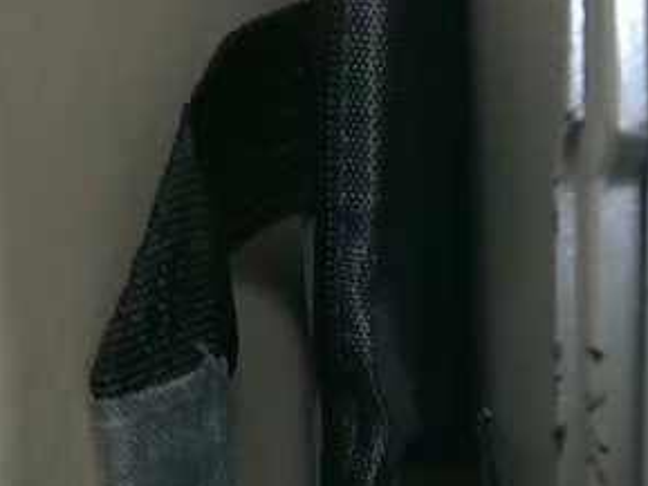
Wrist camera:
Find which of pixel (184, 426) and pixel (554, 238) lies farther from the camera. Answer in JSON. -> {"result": "pixel (184, 426)"}
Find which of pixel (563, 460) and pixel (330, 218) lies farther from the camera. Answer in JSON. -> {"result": "pixel (330, 218)"}
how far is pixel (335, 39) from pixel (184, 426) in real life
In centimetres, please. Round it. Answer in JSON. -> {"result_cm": 4}
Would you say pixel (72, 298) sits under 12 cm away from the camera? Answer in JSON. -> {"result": true}
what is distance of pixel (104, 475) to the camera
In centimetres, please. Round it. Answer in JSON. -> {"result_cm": 9}
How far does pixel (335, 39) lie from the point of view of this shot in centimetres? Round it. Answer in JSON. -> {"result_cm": 10}
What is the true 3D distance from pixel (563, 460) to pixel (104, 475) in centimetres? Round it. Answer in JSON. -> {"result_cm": 5}
